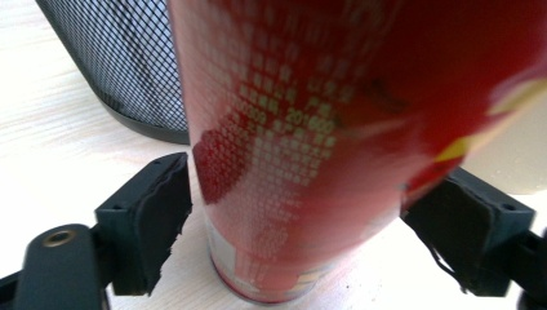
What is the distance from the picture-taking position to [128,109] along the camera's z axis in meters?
0.179

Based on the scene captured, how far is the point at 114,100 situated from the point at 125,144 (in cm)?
3.4

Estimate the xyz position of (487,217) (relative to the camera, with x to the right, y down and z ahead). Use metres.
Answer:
(0.050, 0.015, 0.065)

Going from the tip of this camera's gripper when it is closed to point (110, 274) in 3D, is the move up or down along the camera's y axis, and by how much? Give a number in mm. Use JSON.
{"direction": "down", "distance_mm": 21}

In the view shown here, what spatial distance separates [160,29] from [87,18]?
38mm

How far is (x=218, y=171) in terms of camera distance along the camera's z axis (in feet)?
0.215

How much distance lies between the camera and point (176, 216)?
0.277ft

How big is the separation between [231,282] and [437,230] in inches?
4.01

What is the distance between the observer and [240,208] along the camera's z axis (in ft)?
0.229

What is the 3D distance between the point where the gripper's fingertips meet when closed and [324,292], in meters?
0.082

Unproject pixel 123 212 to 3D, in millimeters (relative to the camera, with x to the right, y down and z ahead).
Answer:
(-34, 13, 62)

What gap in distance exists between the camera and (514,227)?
0.208 ft

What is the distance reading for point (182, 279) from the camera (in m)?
0.154

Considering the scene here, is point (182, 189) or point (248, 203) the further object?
point (182, 189)

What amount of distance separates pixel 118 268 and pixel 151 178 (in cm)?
2.3

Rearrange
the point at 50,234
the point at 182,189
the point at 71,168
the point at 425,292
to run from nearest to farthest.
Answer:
the point at 50,234, the point at 182,189, the point at 425,292, the point at 71,168

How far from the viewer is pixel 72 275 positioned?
0.051m

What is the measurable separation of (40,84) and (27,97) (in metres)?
0.015

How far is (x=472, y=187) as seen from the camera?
0.233 feet

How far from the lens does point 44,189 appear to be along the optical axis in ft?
0.571

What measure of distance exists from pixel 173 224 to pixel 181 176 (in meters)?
0.014

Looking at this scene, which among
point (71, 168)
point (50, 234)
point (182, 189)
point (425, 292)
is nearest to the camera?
point (50, 234)

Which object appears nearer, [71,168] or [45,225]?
[45,225]

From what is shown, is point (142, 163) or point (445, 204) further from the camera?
point (142, 163)

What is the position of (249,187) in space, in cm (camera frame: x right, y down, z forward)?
(-0.5, 0.7, 6.2)

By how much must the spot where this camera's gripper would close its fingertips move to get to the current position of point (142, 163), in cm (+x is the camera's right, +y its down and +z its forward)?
(-9.9, -0.2, 7.7)

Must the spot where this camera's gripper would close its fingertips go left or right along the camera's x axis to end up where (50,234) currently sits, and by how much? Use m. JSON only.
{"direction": "left", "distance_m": 0.059}
